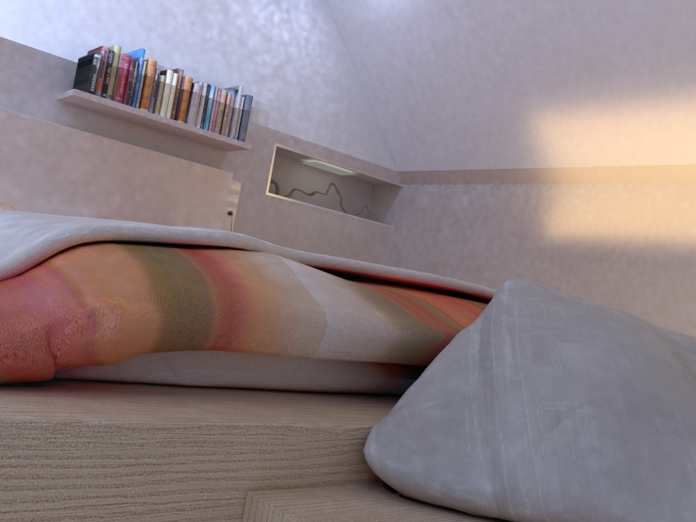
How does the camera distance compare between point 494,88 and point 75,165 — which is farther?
point 494,88

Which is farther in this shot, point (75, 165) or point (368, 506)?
point (75, 165)

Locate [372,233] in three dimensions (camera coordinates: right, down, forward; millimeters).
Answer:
(158, -175, 4650)

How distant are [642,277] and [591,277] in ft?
0.90

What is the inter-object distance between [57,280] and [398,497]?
1.12 ft

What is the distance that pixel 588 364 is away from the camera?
0.69 m

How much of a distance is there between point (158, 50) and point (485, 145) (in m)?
1.81

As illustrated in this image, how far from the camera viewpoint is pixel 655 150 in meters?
3.32

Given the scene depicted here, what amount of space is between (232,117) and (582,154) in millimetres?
1796

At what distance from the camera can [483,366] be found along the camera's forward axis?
0.71m

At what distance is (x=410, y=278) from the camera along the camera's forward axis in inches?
39.4

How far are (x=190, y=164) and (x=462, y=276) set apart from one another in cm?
168

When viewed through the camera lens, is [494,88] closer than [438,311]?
No

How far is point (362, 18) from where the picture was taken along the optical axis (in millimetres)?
4157

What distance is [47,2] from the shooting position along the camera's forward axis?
332 centimetres

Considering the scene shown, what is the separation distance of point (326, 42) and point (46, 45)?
63.5 inches

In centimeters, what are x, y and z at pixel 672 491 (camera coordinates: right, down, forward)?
(26, 19, 58)

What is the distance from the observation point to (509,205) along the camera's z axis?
4075mm

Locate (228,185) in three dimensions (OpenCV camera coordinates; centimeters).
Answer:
(-63, -40, 385)

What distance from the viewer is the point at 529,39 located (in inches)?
136

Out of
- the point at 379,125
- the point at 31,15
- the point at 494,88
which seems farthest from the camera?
the point at 379,125

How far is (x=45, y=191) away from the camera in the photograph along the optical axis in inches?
129

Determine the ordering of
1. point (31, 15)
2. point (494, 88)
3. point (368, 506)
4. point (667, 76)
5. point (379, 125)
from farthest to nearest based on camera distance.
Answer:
point (379, 125)
point (494, 88)
point (31, 15)
point (667, 76)
point (368, 506)
